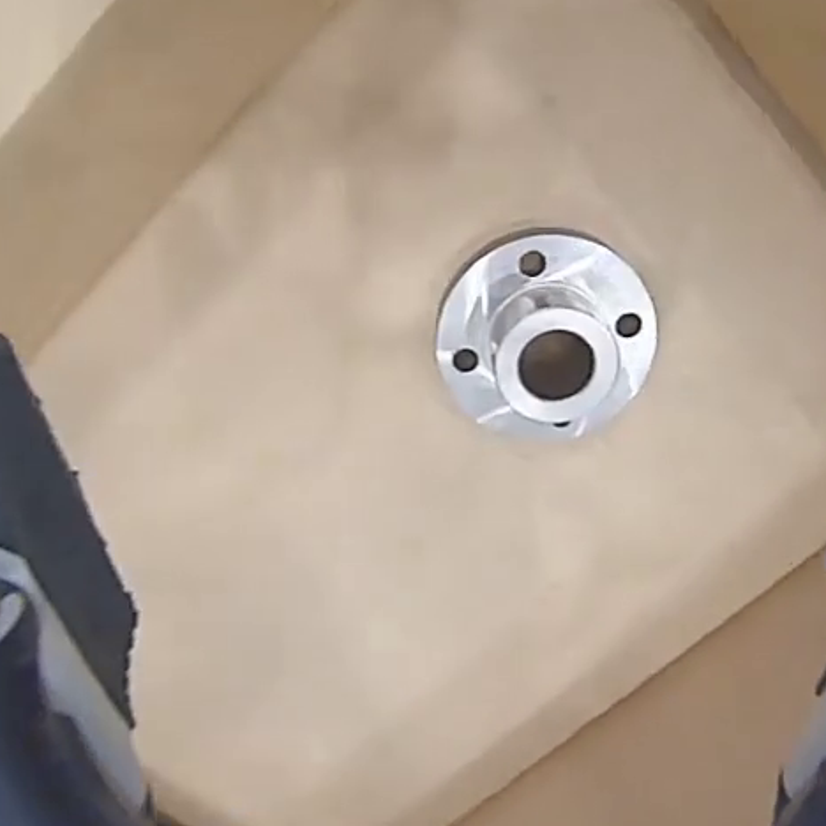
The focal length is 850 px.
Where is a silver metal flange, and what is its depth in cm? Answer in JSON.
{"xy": [548, 325], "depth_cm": 19.6}
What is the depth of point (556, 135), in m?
0.201
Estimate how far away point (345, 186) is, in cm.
20.5
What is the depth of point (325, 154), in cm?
20.2
